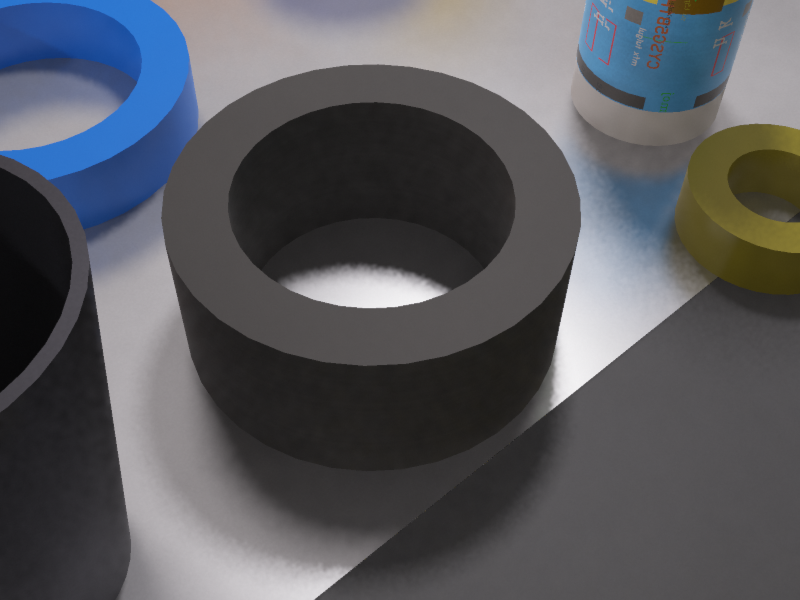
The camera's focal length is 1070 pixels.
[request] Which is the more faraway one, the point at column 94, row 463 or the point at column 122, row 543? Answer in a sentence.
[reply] In terms of distance to the camera, between the point at column 94, row 463 and the point at column 122, row 543 the larger belongs to the point at column 122, row 543.
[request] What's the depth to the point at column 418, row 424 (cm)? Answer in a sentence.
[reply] Measured from the camera, the point at column 418, row 424 is 27 cm away.
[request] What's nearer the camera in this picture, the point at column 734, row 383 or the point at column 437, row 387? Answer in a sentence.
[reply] Weighing the point at column 734, row 383 against the point at column 437, row 387 for camera distance, the nearer is the point at column 437, row 387.
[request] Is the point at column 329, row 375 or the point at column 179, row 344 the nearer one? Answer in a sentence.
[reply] Between the point at column 329, row 375 and the point at column 179, row 344, the lens is nearest to the point at column 329, row 375.
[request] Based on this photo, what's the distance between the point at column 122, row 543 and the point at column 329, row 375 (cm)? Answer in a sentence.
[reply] Taking depth into account, the point at column 122, row 543 and the point at column 329, row 375 are 6 cm apart.
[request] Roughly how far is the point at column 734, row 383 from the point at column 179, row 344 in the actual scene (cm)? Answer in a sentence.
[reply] The estimated distance from the point at column 179, row 344 to the point at column 734, row 383 is 16 cm.
